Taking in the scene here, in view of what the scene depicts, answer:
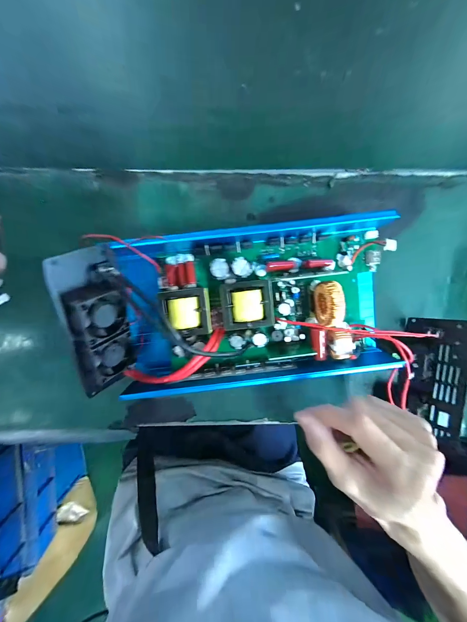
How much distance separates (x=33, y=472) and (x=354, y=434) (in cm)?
92.5

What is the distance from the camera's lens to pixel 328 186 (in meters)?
0.256

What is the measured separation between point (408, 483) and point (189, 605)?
18.8 cm

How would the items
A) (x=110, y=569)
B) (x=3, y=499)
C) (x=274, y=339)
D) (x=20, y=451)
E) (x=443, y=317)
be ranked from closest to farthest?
(x=274, y=339) < (x=443, y=317) < (x=110, y=569) < (x=3, y=499) < (x=20, y=451)

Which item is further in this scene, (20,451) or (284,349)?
(20,451)

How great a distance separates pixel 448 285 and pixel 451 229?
63mm

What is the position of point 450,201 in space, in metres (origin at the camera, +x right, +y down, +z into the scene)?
(0.236, -0.120, 0.261)

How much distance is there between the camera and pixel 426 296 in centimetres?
27.4

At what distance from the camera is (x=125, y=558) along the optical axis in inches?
12.23

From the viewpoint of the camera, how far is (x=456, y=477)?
0.418m

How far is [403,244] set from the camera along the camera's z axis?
275 mm

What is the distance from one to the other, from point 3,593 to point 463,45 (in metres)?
1.583

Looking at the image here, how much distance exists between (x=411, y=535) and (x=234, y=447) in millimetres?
246

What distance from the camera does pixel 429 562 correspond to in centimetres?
19.6

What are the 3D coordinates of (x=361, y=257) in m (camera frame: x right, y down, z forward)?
(0.131, -0.055, 0.246)

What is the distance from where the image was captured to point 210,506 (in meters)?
0.338

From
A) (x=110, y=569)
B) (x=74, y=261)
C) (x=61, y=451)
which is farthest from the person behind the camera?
(x=61, y=451)

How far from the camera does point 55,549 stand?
887 mm

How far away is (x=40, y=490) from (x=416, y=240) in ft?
3.579

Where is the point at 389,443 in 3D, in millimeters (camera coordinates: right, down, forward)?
(109, 92, 167)

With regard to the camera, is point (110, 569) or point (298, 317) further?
point (110, 569)

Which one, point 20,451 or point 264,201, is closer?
point 264,201

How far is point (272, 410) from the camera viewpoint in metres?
0.288
